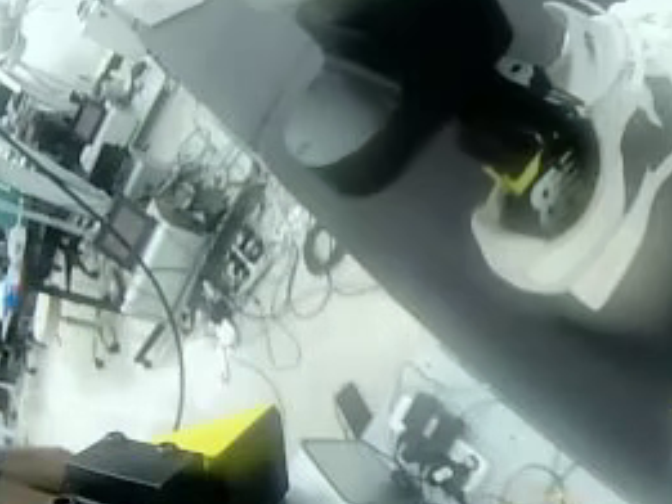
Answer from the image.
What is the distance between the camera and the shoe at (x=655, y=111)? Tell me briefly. The camera is 11.9 in from the shoe at (x=655, y=111).
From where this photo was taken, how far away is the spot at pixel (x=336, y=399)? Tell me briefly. Roughly 61.6 in from the viewpoint.
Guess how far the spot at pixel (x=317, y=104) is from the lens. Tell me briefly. Roughly 9.8 in from the viewpoint.
